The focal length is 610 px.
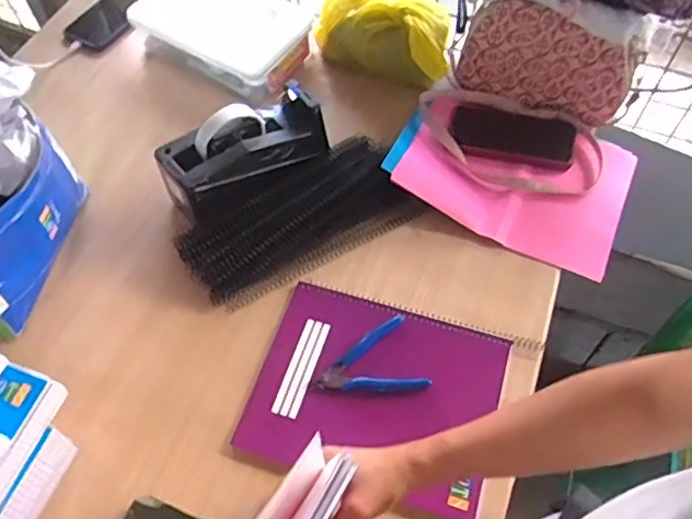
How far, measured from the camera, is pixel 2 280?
64.4 centimetres

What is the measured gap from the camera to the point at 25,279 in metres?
0.68

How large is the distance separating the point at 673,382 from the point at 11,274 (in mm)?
629

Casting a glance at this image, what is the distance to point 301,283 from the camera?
28.11 inches

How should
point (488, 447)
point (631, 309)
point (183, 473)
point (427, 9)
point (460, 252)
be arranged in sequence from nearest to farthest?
1. point (488, 447)
2. point (183, 473)
3. point (460, 252)
4. point (427, 9)
5. point (631, 309)

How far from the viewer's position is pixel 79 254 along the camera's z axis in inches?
29.82

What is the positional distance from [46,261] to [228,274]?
7.94 inches

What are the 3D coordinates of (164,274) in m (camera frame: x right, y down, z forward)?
(-0.209, 0.017, 0.713)

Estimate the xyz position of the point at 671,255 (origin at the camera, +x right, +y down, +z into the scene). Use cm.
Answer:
(61.6, -0.7, 114.3)

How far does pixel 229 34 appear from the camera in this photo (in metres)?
0.88

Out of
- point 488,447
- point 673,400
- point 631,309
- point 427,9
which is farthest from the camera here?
point 631,309

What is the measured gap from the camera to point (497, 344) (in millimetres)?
676

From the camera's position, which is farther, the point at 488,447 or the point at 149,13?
the point at 149,13

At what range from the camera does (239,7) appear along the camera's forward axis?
3.008ft

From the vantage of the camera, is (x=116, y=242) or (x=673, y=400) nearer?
(x=673, y=400)

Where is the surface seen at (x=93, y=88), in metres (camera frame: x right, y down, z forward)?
(-0.364, -0.247, 0.901)

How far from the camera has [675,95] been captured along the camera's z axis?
875mm

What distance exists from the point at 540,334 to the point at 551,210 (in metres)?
0.20

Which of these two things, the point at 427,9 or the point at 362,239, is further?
the point at 427,9

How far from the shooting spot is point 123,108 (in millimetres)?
868

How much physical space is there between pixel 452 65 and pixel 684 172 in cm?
42.0

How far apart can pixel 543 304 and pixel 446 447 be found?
10.92 inches

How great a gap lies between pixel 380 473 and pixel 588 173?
0.53 metres
